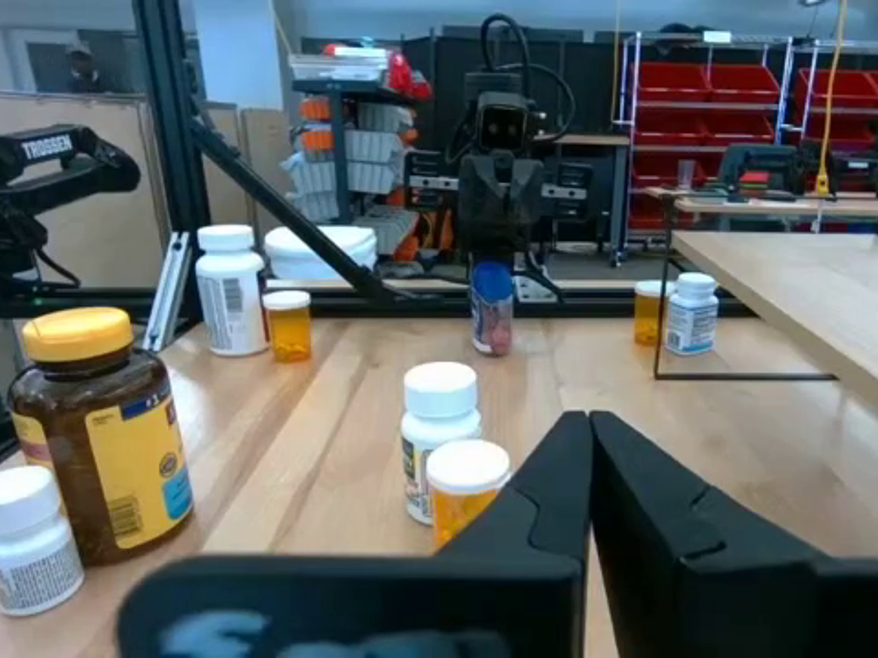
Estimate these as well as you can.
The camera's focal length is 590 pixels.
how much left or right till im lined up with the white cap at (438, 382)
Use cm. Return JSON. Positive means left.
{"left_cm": 6.4}
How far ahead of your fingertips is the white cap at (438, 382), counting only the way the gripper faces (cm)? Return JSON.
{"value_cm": 21.9}
